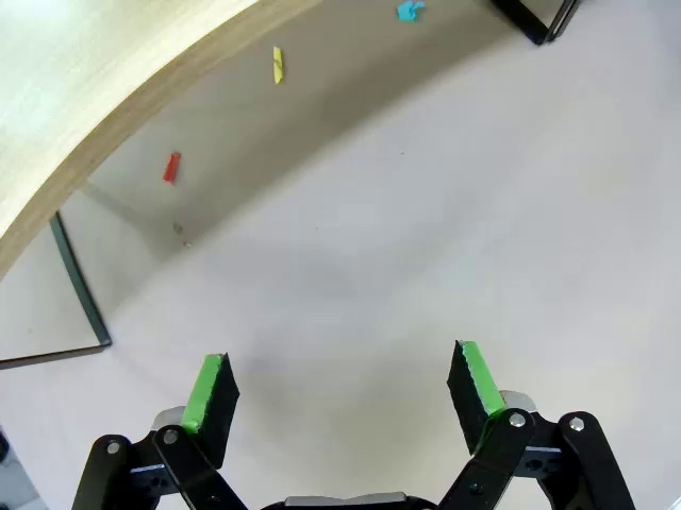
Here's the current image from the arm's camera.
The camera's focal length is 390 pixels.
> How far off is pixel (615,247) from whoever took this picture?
8.6 inches.
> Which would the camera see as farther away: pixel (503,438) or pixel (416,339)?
Pixel (416,339).
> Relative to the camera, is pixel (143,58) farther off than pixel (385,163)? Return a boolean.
False
